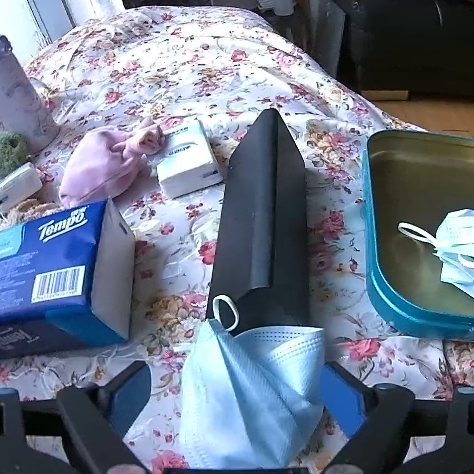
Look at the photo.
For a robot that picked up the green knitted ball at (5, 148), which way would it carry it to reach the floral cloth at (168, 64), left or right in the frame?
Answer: Right
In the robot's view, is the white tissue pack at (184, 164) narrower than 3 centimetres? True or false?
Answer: False
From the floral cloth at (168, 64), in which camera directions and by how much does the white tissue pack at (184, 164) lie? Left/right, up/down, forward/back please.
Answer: 5.9 centimetres right, 22.1 centimetres down, 18.4 centimetres back
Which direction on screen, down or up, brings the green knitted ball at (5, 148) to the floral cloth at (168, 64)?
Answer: Up
